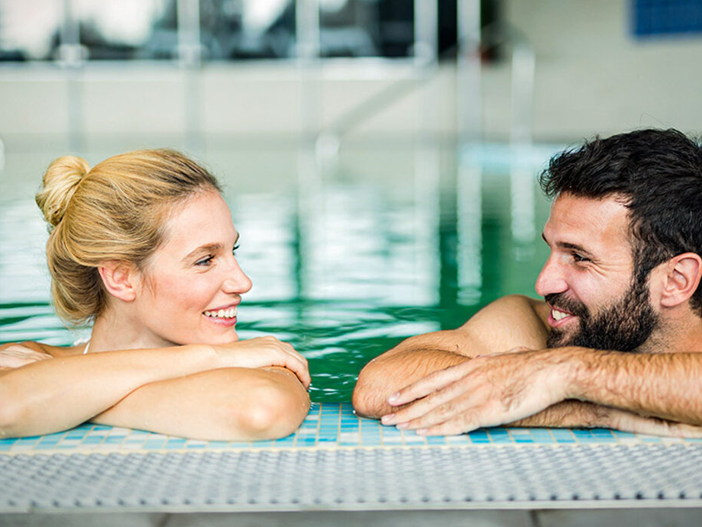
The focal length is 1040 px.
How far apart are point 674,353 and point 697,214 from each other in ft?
1.31

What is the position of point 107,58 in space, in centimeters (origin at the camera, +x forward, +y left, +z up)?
(1771, 410, 346)

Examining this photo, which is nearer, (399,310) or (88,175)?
(88,175)

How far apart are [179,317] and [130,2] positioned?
16248mm

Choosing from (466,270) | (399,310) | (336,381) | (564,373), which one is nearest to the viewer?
(564,373)

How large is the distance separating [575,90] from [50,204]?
14358 mm

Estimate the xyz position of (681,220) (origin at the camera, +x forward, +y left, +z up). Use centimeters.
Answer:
(228, -73, 10)

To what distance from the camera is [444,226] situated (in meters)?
7.01

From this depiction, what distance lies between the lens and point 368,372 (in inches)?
93.2

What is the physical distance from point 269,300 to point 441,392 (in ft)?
7.91

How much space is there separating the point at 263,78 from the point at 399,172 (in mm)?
6904

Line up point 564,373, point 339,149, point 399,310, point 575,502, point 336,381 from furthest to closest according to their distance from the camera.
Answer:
point 339,149 > point 399,310 > point 336,381 > point 564,373 > point 575,502

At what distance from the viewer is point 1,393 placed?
214 cm

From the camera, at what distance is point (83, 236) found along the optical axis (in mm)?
2298

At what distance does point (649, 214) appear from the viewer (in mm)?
2273

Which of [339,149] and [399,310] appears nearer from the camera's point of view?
[399,310]

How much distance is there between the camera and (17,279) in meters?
5.01

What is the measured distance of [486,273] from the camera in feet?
17.1

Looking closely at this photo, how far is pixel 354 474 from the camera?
1.90 m

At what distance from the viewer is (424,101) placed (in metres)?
18.1

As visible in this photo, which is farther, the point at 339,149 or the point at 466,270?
the point at 339,149

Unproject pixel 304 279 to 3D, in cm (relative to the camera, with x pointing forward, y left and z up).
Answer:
(508, 23, -8)

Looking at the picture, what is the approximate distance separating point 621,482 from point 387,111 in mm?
16572
